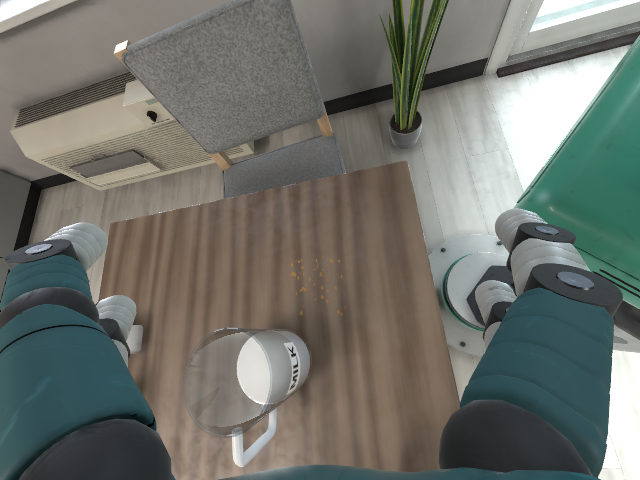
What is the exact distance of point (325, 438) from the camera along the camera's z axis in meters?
0.469

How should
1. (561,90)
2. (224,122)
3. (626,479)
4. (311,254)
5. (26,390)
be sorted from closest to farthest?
(26,390) → (311,254) → (224,122) → (626,479) → (561,90)

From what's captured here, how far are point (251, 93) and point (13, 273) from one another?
812 mm

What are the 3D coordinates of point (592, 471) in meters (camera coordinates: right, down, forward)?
(0.037, 0.032, 0.038)

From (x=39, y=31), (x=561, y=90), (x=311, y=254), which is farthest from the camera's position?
(x=561, y=90)

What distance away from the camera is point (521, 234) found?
0.097 meters

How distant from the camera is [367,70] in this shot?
4.384 ft

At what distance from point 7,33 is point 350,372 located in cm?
167.8

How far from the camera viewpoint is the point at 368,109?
1528 millimetres

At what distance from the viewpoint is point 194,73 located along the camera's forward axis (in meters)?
0.700

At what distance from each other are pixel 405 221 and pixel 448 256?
73.8cm

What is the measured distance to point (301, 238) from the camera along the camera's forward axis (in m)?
0.584

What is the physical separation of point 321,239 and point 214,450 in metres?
0.434

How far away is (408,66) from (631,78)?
877 millimetres

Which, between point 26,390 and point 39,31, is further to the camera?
point 39,31

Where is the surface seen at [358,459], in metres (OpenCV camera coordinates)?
(0.062, 0.353, 0.449)

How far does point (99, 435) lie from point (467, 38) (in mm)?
1645

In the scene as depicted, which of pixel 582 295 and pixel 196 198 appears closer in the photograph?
pixel 582 295

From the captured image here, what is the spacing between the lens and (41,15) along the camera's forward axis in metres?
0.943

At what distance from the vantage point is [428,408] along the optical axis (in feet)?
1.462

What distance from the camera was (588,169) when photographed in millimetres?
200

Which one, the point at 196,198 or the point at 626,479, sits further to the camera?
the point at 196,198

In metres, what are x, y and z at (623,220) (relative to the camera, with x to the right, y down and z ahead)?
(0.202, -0.013, 0.186)
